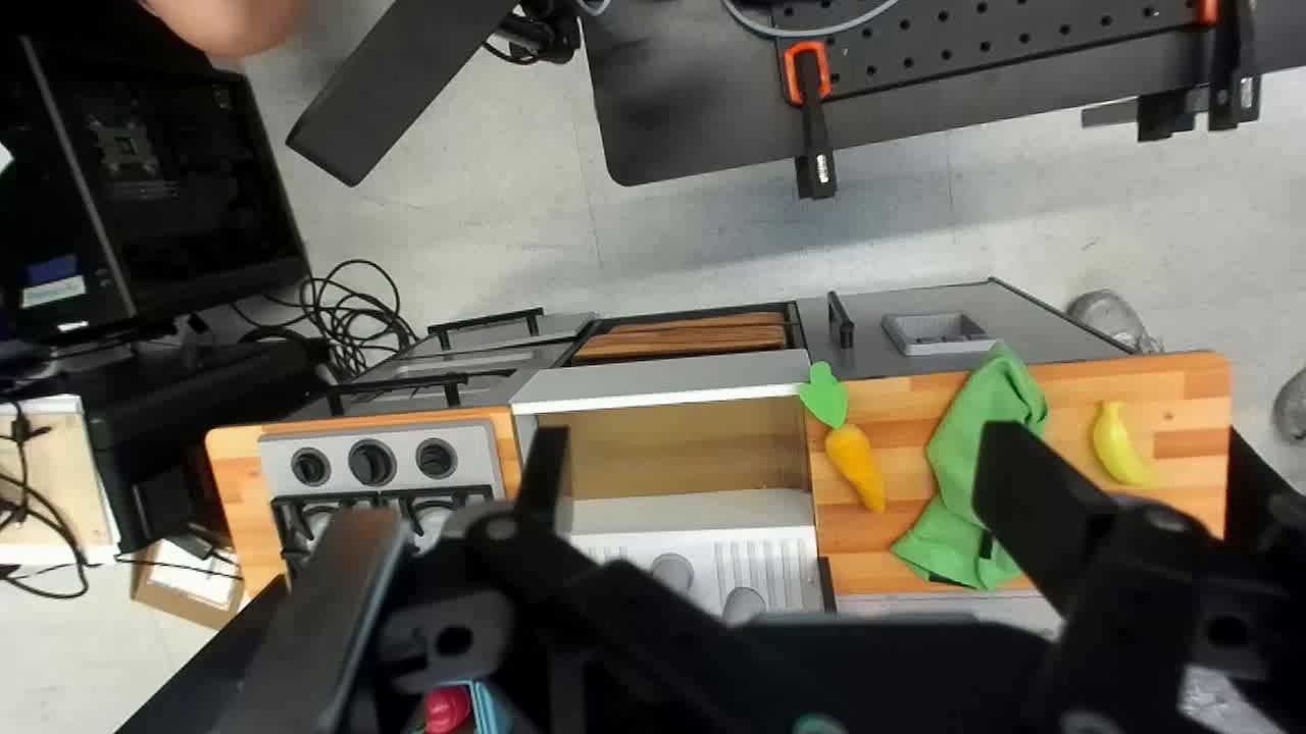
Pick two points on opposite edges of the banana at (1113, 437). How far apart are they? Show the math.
Physical span ≈ 8.1 cm
Edge pixels: (1100, 411), (1136, 485)
Apparent span = √((1136 − 1100)² + (485 − 411)²) = 82 px
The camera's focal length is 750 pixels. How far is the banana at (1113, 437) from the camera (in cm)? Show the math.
Distance from the camera = focal length × physical span ÷ apparent span = 750 × 8.1 ÷ 82 = 74.1 cm
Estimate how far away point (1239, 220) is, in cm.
120.7
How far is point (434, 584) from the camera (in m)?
0.11
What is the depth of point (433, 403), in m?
0.94
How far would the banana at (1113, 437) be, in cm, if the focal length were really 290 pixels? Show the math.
Distance from the camera = focal length × physical span ÷ apparent span = 290 × 8.1 ÷ 82 = 28.6 cm
